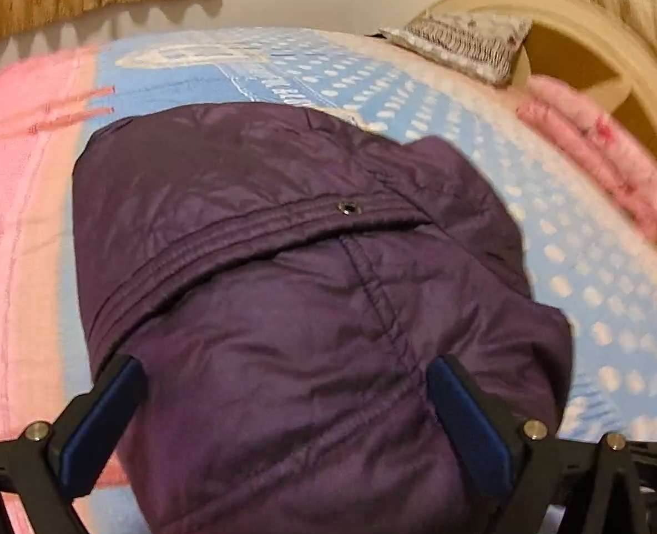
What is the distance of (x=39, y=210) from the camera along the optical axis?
25.3 cm

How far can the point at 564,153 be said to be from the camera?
0.670m

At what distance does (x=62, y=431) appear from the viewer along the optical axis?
56 millimetres

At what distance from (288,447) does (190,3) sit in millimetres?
1972

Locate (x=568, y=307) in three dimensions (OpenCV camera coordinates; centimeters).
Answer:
(24.7, 4.1, 28.2)

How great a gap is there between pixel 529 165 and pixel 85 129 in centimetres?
71.1

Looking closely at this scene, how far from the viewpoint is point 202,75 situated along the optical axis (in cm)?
54.8

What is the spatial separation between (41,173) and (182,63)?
1.483ft

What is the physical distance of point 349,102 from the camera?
53.5cm

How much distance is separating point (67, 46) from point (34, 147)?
1.534 m

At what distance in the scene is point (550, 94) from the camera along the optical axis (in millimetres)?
661

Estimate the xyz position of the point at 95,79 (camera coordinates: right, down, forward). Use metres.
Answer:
(-0.460, -0.389, 0.493)

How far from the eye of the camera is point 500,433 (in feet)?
0.229

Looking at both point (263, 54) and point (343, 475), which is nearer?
point (343, 475)

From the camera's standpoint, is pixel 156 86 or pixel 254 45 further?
pixel 254 45

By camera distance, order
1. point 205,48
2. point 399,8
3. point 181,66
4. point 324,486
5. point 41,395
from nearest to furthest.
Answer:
point 324,486 → point 41,395 → point 181,66 → point 205,48 → point 399,8

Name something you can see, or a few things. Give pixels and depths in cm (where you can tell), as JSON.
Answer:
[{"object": "patterned pillow", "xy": [465, 39], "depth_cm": 105.5}, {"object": "wooden headboard", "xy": [615, 50]}, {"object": "dark purple padded jacket", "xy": [293, 272]}, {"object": "folded pink cloth", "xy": [610, 155]}, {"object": "blue dotted blanket", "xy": [571, 244], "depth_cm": 36.2}]

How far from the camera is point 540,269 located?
31.3 centimetres
